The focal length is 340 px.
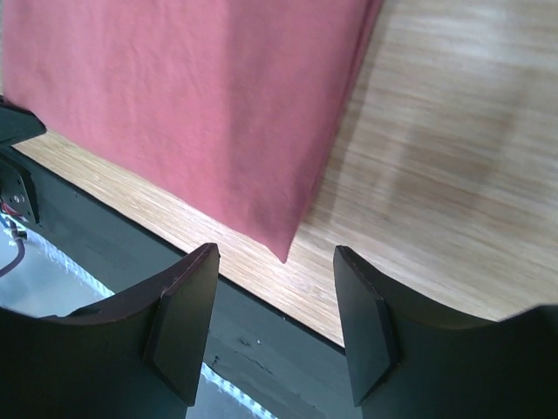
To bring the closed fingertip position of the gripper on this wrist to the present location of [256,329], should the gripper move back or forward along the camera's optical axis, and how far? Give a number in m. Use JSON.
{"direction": "forward", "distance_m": 0.092}

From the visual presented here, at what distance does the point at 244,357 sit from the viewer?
0.262m

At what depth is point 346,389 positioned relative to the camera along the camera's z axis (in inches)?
8.33

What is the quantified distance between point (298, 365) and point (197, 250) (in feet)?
0.452

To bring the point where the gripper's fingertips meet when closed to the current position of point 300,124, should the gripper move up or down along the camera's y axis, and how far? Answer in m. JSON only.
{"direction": "up", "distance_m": 0.054}

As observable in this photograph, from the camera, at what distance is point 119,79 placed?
0.589 ft

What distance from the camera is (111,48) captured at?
0.572 ft

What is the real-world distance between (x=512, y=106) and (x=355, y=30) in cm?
5.9

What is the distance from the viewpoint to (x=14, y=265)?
41.0 cm

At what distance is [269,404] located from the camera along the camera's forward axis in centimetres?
26.8

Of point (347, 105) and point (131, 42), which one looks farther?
point (131, 42)

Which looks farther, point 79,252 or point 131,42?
point 79,252

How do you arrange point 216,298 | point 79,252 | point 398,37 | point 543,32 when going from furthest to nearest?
point 79,252 > point 216,298 > point 398,37 > point 543,32

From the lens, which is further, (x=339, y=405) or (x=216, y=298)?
(x=216, y=298)

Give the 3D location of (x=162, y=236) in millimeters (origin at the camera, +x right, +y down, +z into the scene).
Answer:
(-91, 21, 264)

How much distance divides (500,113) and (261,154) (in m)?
0.094

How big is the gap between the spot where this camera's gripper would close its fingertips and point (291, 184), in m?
0.032

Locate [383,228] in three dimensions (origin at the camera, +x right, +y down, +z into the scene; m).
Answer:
(0.047, 0.009, 0.155)

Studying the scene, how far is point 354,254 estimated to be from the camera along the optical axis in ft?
0.424

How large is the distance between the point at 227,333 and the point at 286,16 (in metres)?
0.220

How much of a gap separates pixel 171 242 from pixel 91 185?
9.9 centimetres

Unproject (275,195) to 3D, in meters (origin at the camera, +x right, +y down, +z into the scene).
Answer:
(-0.002, -0.006, 0.166)

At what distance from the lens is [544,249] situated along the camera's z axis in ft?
0.401

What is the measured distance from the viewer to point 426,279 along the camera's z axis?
15.4 centimetres

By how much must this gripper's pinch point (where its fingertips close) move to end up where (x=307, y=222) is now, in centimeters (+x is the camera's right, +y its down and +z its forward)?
(1.7, -1.1, 2.9)

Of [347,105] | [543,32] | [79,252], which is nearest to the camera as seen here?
[543,32]
